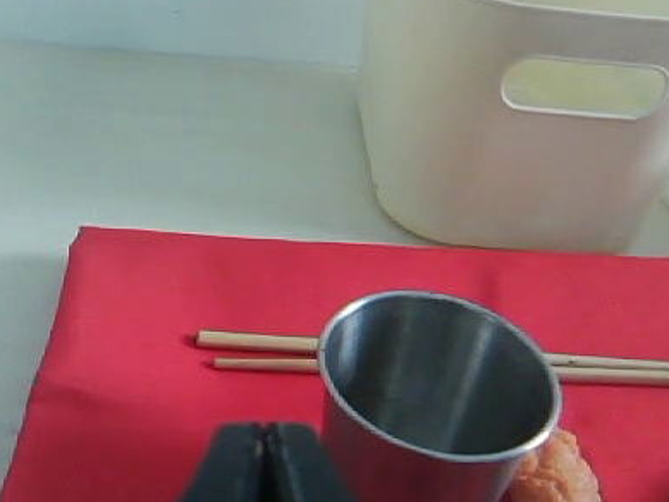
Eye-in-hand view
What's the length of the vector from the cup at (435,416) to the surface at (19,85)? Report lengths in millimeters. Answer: 407 millimeters.
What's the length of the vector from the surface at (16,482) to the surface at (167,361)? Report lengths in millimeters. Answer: 84 millimeters.
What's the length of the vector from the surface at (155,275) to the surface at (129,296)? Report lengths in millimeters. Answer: 19 millimeters.
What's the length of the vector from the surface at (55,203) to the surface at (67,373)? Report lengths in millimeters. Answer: 155 millimeters.
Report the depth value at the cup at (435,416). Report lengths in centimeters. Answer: 32.3 centimeters.
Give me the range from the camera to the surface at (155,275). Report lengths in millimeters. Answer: 398 millimeters.
